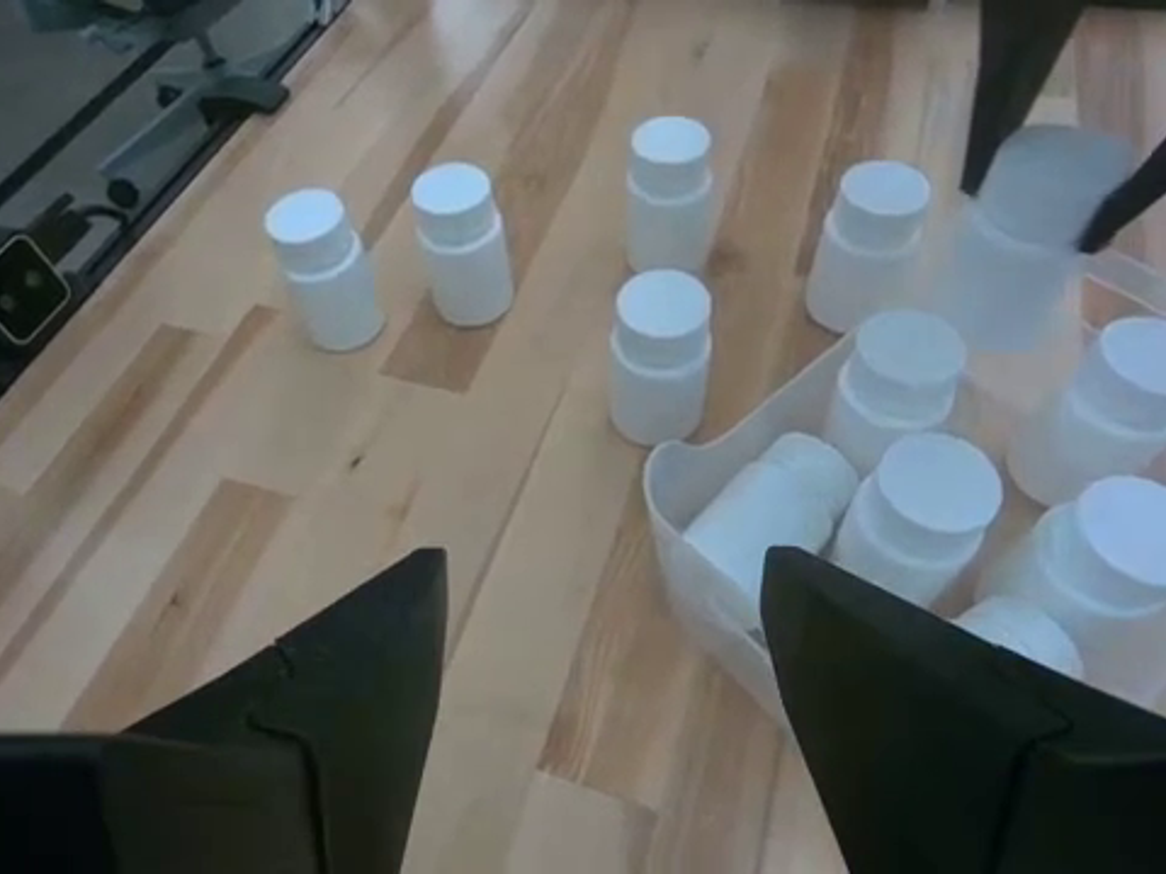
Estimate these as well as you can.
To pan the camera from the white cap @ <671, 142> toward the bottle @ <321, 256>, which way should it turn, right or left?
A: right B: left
B: left

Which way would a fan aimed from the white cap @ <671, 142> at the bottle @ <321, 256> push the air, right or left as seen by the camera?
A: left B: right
A: left

